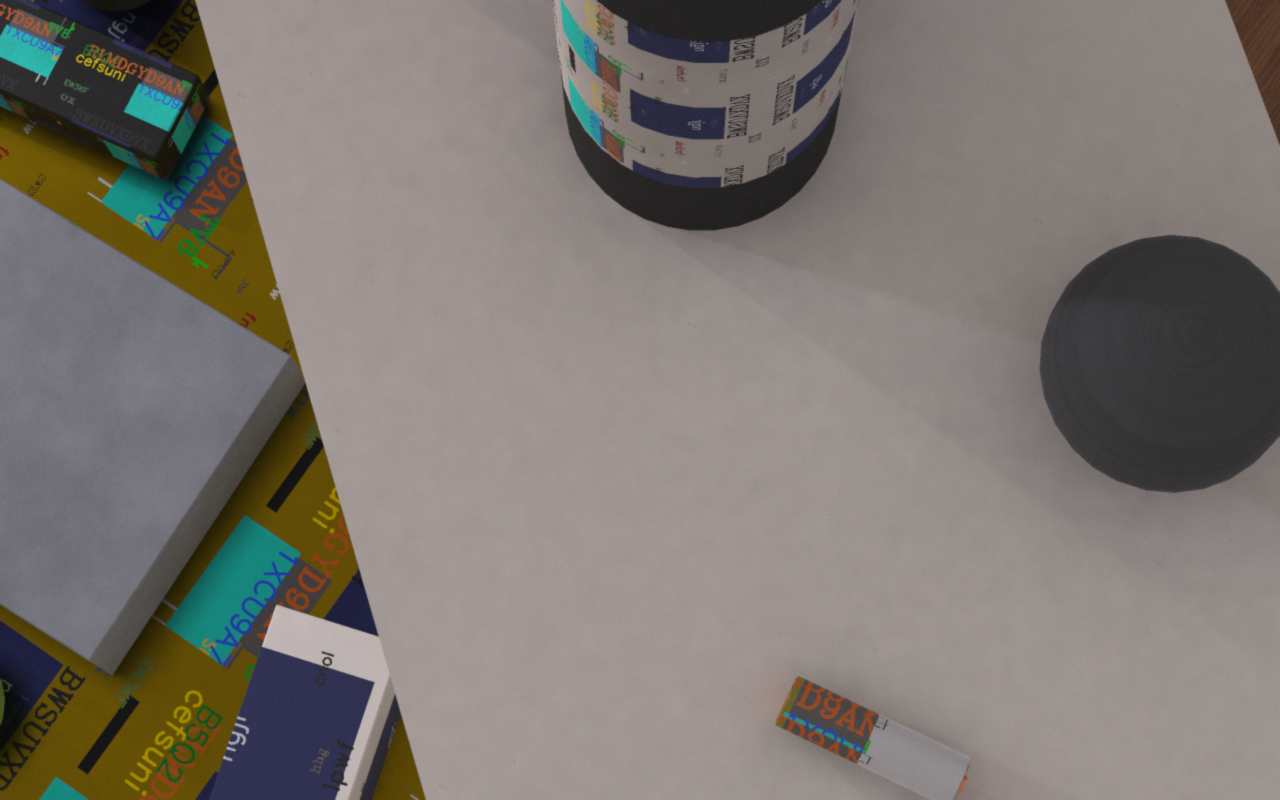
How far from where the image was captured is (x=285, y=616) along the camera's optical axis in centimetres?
128.9

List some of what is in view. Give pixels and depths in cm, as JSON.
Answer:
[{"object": "ball", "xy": [1166, 363], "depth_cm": 68.6}]

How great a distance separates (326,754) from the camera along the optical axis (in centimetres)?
127.5

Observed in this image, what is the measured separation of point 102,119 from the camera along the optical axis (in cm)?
138.8

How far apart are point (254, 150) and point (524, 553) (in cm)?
13.6

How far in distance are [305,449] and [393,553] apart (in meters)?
0.653

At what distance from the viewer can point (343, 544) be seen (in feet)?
4.519

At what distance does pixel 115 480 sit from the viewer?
4.358 feet

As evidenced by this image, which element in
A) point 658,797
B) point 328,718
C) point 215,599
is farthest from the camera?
point 215,599

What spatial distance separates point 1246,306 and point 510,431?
0.650 feet

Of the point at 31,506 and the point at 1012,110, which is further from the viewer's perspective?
the point at 31,506

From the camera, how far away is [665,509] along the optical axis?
0.746 metres

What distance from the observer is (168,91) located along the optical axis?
1.391 meters

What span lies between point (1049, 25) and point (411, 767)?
2.239ft

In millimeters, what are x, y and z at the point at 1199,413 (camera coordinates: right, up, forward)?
(139, -3, 688)

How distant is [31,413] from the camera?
1336mm

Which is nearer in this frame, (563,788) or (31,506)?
(563,788)

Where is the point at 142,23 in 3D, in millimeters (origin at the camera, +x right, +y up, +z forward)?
(-258, 195, 1439)
